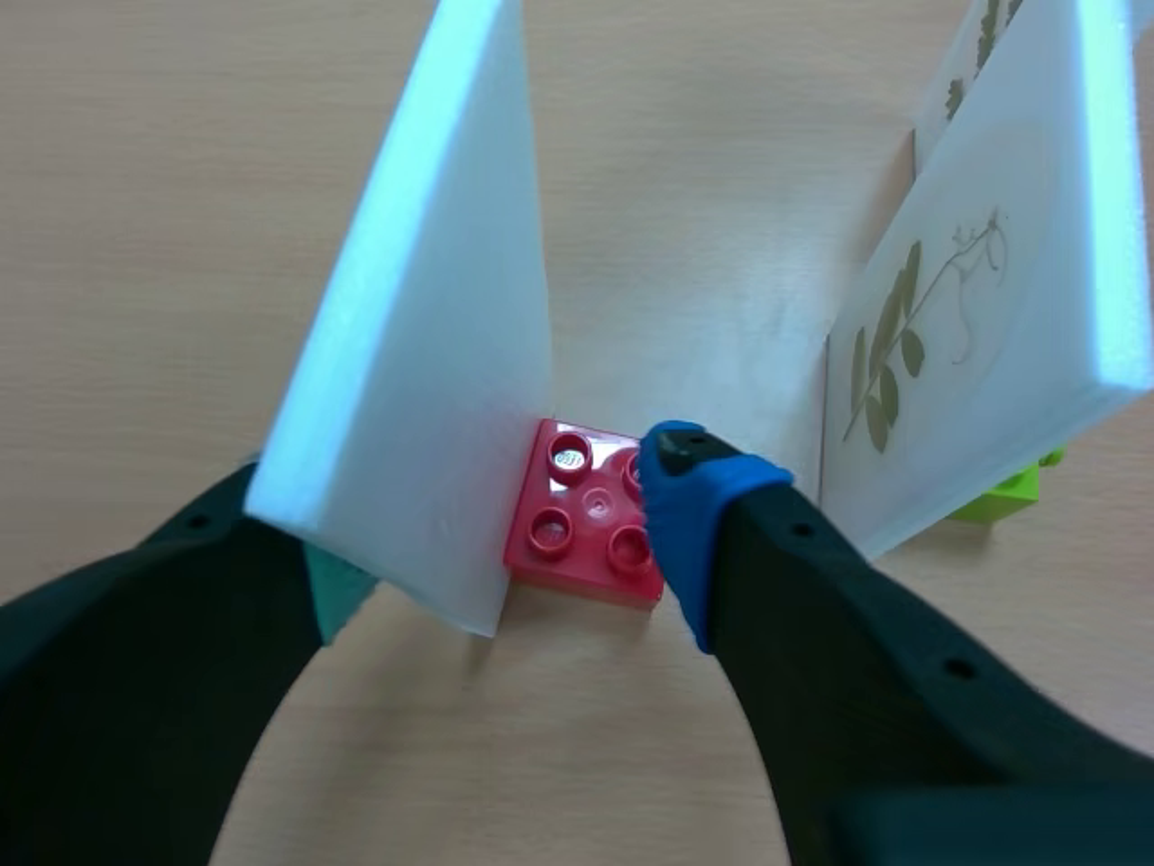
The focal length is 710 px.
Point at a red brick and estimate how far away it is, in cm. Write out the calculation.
Position in the image: (586, 515)
Endpoints: (578, 594), (612, 434)
Span in the image = √((612 − 578)² + (594 − 434)²) = 164 px
Actual span ≈ 3.6 cm
Distance from the camera = focal length × actual span ÷ span in the image = 710 × 3.6 ÷ 164 = 15.6 cm
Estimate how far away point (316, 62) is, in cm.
22.6
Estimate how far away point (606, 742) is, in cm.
14.7
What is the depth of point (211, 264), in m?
0.20
